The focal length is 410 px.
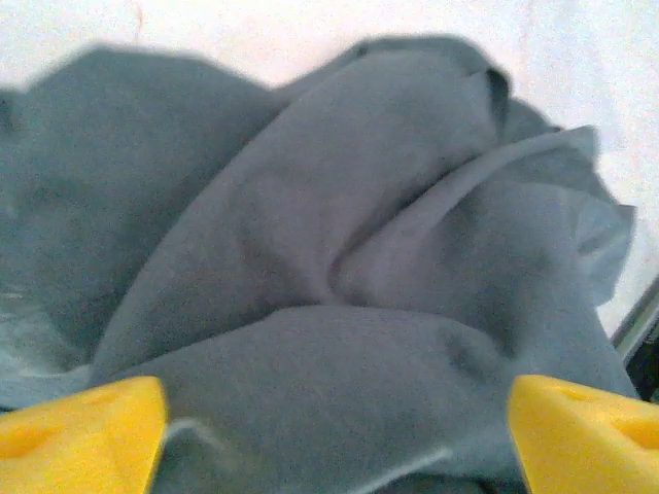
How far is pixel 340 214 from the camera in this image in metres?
0.166

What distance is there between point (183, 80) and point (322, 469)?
132 mm

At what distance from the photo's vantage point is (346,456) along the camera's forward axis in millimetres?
110

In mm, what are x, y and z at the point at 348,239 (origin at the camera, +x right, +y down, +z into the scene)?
(8, -3, 168)

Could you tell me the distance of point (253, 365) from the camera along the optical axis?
0.377 feet

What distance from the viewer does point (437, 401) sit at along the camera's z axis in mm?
127

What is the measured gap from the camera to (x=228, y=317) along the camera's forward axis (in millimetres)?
135

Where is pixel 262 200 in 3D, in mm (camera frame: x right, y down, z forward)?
(-25, -17, 146)

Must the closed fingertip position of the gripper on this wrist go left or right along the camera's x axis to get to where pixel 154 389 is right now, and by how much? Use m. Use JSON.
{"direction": "left", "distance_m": 0.041}

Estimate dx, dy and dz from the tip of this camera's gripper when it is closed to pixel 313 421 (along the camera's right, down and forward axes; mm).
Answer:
(-6, 14, 18)

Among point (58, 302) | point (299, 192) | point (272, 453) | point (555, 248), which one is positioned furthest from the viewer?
point (555, 248)

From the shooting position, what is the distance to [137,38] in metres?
0.175

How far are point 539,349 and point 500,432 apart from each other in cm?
4.4

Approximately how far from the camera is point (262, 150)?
149 mm

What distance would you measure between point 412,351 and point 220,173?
0.090 metres

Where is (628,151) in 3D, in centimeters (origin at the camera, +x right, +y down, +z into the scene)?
(28.4, -9.0, 38.1)

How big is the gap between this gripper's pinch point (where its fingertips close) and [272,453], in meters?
0.028

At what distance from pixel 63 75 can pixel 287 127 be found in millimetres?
74

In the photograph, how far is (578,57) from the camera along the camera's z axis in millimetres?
342

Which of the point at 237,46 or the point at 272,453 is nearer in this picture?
the point at 272,453

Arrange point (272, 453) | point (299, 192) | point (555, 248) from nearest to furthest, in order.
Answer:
point (272, 453) < point (299, 192) < point (555, 248)

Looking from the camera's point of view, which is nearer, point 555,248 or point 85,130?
point 85,130

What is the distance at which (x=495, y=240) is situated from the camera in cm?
18.2

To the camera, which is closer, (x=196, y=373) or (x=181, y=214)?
(x=196, y=373)

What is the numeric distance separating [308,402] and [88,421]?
0.191 feet

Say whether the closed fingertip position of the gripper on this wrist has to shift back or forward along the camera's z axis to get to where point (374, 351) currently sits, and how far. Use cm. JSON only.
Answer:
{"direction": "forward", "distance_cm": 3.7}

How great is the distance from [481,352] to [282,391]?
7.6 cm
